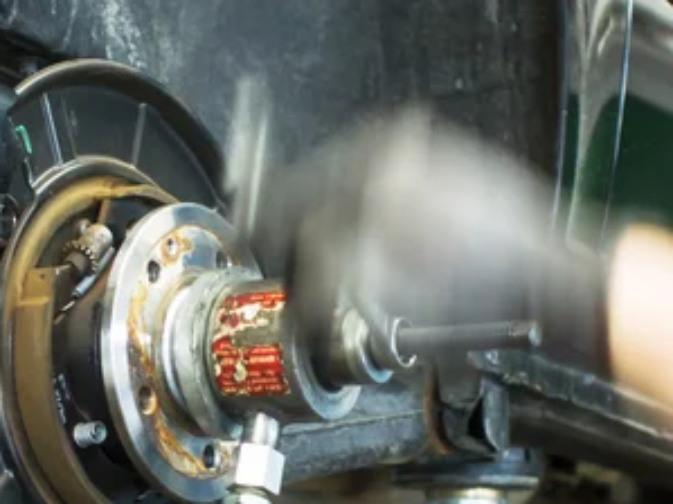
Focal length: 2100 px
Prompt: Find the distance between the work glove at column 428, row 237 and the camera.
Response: Approximately 109.4 cm.

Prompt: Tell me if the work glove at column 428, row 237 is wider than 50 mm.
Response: Yes

